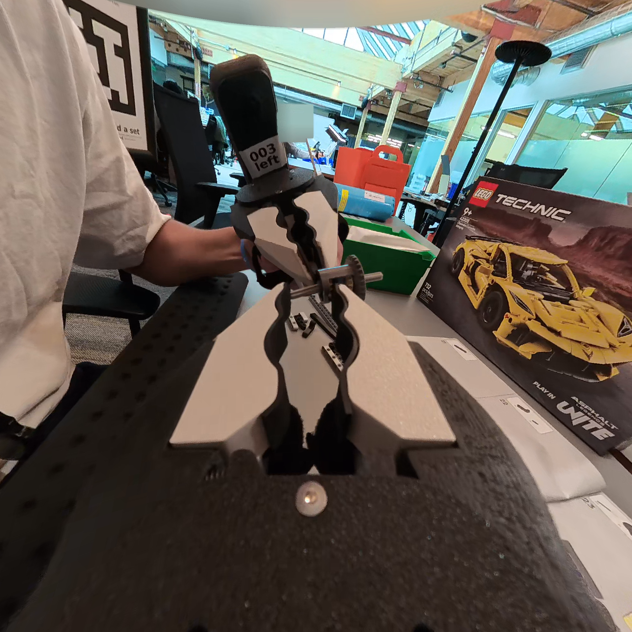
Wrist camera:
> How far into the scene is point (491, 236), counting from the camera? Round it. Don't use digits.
forty-six centimetres
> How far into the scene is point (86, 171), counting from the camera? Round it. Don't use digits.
thirty centimetres
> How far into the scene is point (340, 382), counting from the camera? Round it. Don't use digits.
eight centimetres
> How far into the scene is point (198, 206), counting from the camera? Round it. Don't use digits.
one hundred thirty-three centimetres
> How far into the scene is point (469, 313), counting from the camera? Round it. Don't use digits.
forty-nine centimetres
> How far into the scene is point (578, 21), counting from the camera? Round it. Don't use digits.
three hundred seventy-seven centimetres
